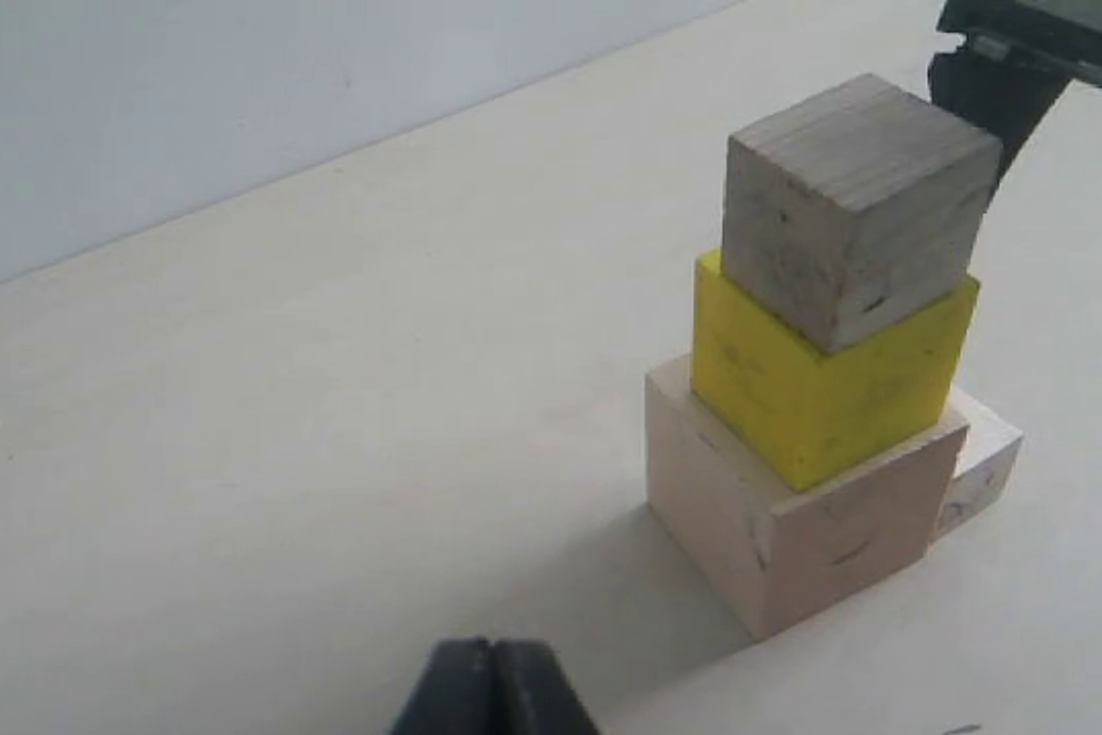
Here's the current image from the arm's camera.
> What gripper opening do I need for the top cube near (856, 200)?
To fit around the top cube near (856, 200), the fingers should spread 7.3 cm.
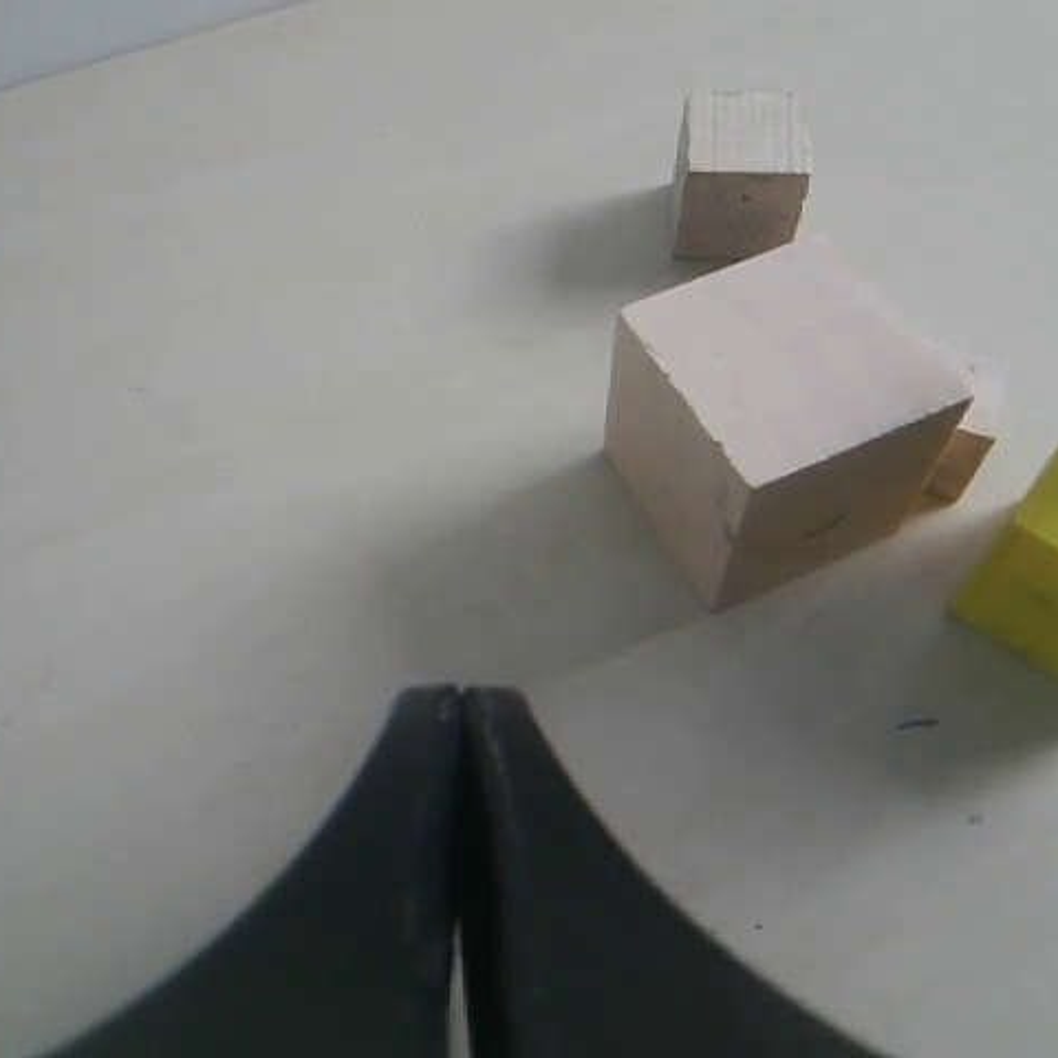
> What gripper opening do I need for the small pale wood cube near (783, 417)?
To fit around the small pale wood cube near (783, 417), the fingers should spread 11.3 cm.
